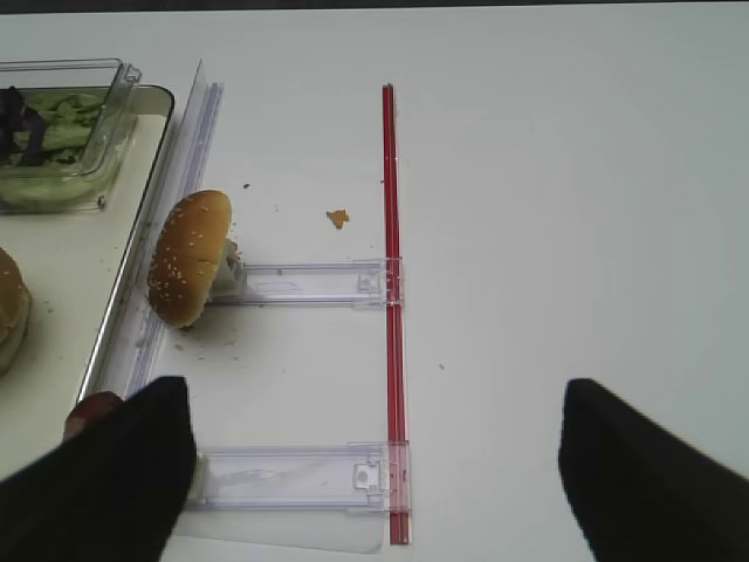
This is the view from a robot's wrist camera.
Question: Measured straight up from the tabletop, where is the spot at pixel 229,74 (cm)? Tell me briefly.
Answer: Its height is 0.0 centimetres.

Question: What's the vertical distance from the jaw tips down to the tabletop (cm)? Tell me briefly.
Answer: The drop is 22.0 centimetres.

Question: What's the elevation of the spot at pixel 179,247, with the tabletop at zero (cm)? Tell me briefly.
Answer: Its height is 7.9 centimetres.

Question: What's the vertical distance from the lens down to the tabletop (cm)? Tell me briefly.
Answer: The camera is at 33.5 centimetres.

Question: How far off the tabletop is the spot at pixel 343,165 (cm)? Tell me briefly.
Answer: Its height is 0.0 centimetres.

